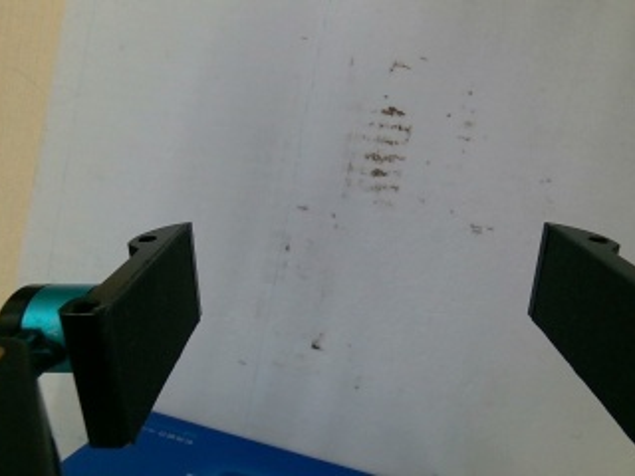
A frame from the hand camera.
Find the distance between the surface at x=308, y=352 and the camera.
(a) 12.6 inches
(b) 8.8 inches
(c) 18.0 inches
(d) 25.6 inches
(a) 12.6 inches
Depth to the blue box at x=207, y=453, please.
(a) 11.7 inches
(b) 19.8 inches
(a) 11.7 inches
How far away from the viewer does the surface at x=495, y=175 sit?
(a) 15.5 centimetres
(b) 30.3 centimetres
(b) 30.3 centimetres
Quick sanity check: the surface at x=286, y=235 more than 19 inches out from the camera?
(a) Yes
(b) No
(b) No
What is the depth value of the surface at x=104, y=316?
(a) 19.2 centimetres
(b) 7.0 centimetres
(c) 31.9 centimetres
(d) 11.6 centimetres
(b) 7.0 centimetres
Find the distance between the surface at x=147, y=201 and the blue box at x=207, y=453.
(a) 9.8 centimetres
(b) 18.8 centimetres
(b) 18.8 centimetres
